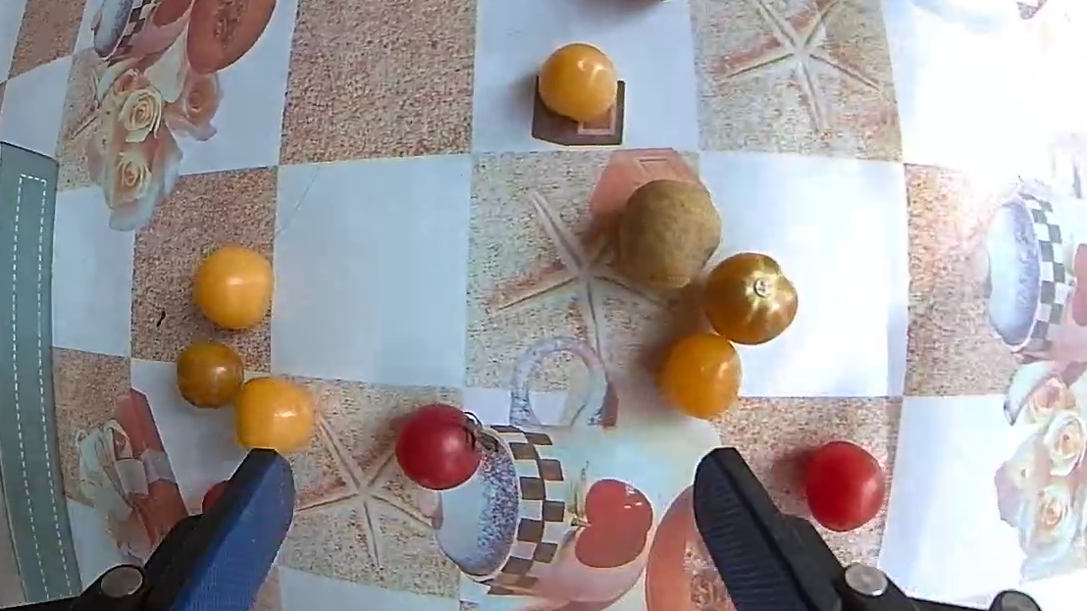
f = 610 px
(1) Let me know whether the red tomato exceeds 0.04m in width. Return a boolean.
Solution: false
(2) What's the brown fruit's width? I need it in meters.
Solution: 0.024
